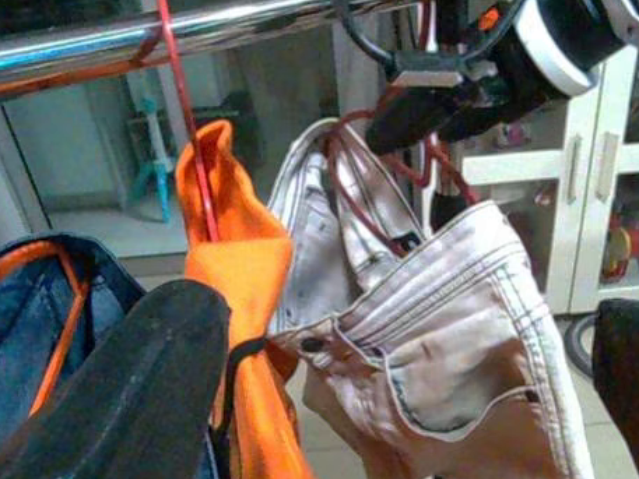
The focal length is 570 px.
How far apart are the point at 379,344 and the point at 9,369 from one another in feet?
0.668

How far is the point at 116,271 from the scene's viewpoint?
0.329m

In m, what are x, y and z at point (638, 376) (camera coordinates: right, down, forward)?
(0.050, 0.022, 0.084)

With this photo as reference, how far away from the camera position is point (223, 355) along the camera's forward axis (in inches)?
3.78

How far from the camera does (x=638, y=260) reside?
1.275m

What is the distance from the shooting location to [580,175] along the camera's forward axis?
1112 millimetres

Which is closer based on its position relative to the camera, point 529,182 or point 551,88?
point 551,88

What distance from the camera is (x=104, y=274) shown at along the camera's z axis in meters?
0.332

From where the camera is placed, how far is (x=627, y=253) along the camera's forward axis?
48.36 inches

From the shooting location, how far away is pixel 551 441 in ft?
1.023

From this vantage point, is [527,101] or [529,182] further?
[529,182]

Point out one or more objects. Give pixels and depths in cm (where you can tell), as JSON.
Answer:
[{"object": "red hanger", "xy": [351, 201]}, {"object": "pale trousers", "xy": [455, 379], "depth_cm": 34.2}]

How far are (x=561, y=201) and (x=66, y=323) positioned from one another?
105.9 centimetres

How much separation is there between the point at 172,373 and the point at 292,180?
0.435m

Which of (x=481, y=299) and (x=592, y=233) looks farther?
(x=592, y=233)

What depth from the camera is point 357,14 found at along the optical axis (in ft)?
1.056

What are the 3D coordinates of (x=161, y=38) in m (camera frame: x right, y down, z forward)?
(-0.063, -0.081, 0.235)

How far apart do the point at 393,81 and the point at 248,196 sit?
3.46 inches
